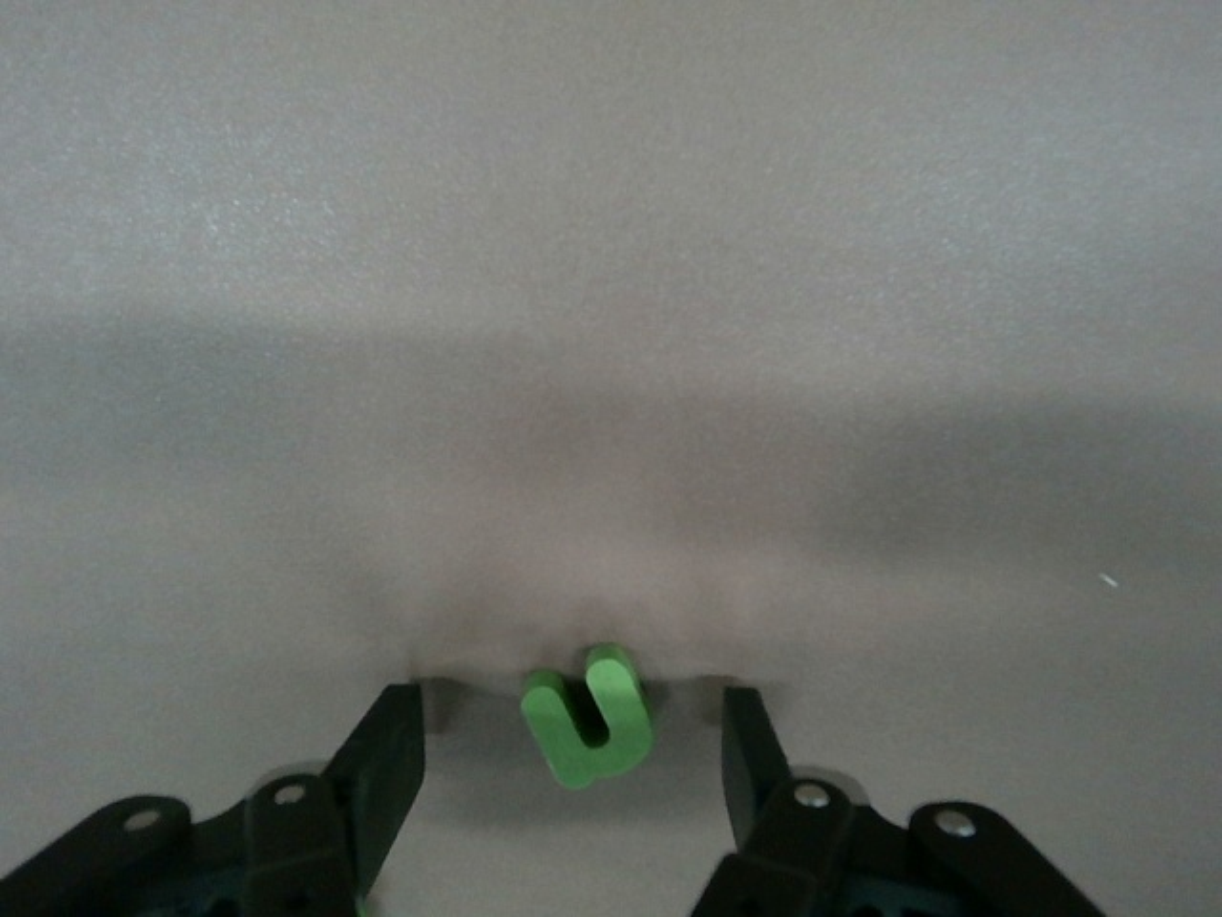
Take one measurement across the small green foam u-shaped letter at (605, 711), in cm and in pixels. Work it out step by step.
Physical span ≈ 2.3 cm
Edge pixels: (538, 739), (642, 696)
Span in pixels = √((642 − 538)² + (739 − 696)²) = 113 px
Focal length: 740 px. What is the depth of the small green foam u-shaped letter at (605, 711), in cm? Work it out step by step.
Distance = focal length × physical span ÷ span in pixels = 740 × 2.3 ÷ 113 = 15.1 cm
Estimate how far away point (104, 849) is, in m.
0.10
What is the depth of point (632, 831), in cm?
16.2
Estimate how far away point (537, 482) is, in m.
0.15
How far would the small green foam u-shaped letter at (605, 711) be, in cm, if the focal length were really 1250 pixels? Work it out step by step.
Distance = focal length × physical span ÷ span in pixels = 1250 × 2.3 ÷ 113 = 25.4 cm
